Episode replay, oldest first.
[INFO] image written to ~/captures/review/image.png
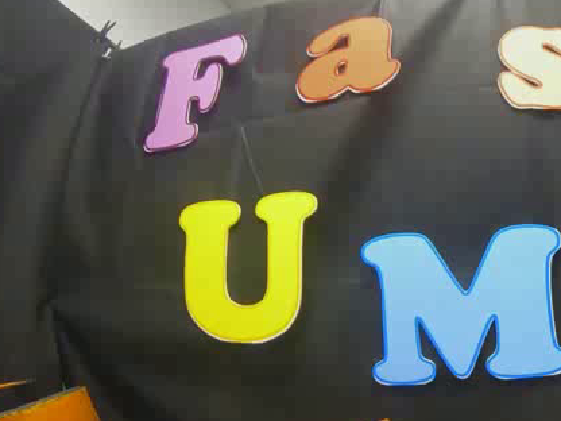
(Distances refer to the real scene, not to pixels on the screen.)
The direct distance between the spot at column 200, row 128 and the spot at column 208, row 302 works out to 41.3 cm.
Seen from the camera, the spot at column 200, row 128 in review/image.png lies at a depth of 95.9 cm.
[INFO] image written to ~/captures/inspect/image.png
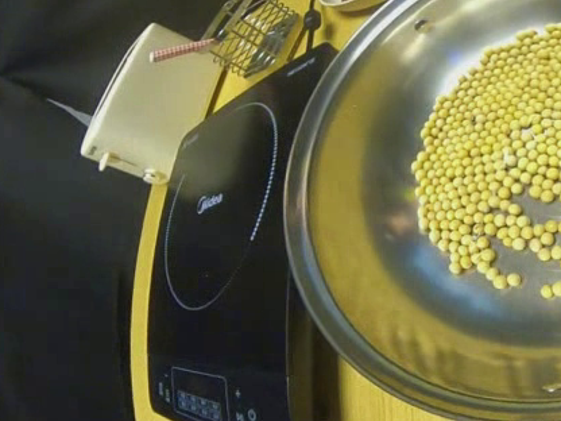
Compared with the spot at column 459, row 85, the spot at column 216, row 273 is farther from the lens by 11.4 cm.
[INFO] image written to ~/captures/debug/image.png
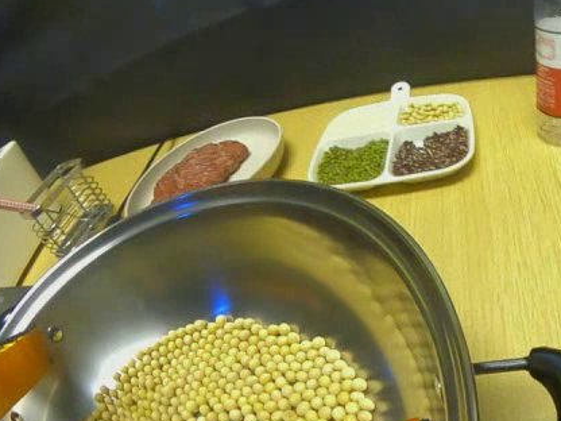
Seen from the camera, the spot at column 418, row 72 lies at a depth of 47.1 cm.
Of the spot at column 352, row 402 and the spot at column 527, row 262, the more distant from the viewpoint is the spot at column 527, row 262.
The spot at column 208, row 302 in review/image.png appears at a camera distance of 86.0 cm.
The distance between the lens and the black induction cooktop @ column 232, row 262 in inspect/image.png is 32.8 cm.
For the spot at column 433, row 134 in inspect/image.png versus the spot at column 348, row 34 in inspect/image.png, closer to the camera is the spot at column 433, row 134 in inspect/image.png.
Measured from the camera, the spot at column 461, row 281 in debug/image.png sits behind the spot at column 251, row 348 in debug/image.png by 3.2 cm.
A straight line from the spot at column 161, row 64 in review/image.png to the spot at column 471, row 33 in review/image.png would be 76.9 cm long.
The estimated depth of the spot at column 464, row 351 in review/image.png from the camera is 60.5 cm.
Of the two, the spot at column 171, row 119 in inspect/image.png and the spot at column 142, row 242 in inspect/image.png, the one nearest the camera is the spot at column 171, row 119 in inspect/image.png.
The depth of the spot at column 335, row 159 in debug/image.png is 39.5 cm.
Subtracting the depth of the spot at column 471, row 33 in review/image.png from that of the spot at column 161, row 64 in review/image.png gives 35.0 cm.
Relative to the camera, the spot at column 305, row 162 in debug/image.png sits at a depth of 44.2 cm.
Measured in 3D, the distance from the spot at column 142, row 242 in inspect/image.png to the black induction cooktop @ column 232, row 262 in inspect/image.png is 40.3 cm.
